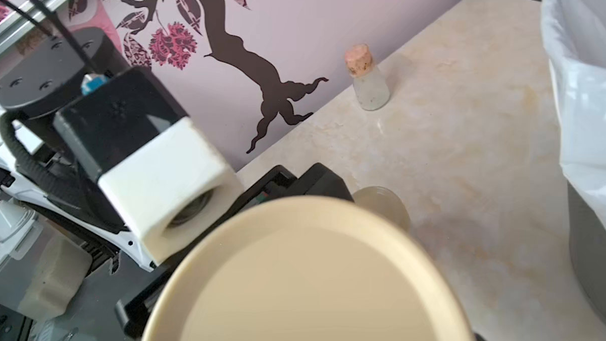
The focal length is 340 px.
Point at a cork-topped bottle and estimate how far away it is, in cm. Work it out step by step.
Position in the image: (372, 92)
Edges: (356, 45), (377, 108)
Size in pixels = √((377 - 356)² + (108 - 45)²) = 66 px
Actual size ≈ 12.3 cm
Depth = focal length · actual size / size in pixels = 340 · 12.3 / 66 = 63.4 cm
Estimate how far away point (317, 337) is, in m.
0.07
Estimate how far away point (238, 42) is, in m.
0.69
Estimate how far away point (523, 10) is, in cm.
64.5
